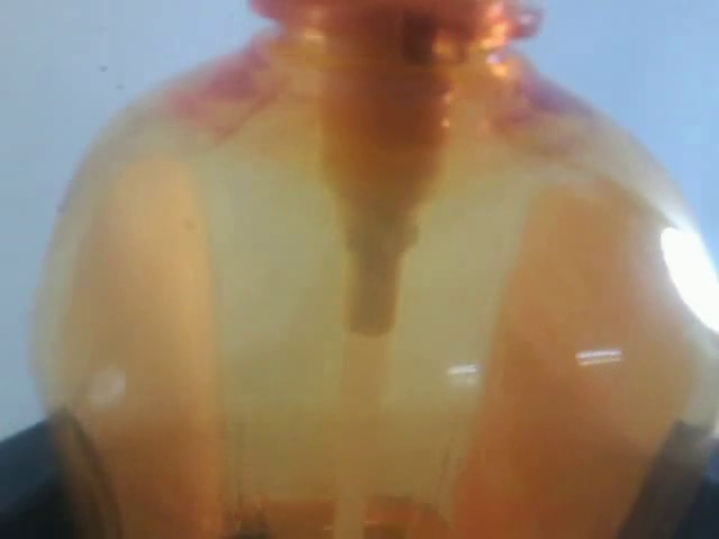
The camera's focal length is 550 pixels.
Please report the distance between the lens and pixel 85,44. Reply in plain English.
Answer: The camera is 39.6 cm from pixel 85,44.
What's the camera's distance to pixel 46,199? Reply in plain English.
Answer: About 41.8 cm from the camera.
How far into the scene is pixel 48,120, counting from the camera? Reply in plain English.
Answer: I'd say 40.3 cm.
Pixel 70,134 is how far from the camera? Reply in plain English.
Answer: It's 41.0 cm away.
